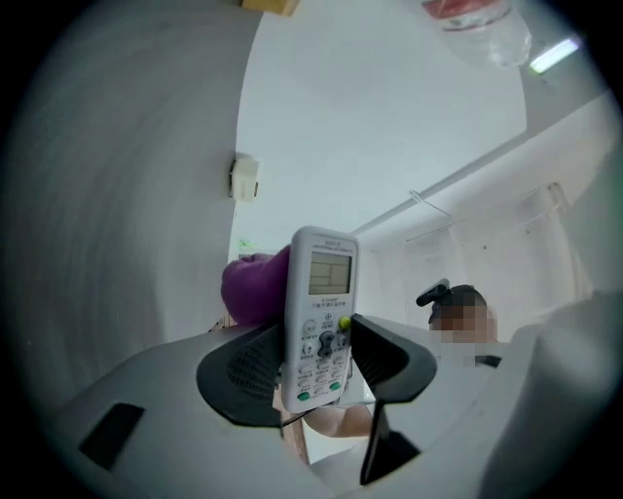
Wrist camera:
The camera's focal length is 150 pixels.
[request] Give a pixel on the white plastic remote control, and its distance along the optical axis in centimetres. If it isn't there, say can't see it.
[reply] (323, 306), 8 cm
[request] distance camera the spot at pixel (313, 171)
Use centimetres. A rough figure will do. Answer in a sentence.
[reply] The camera's distance to the spot at pixel (313, 171) comes out to 81 cm.
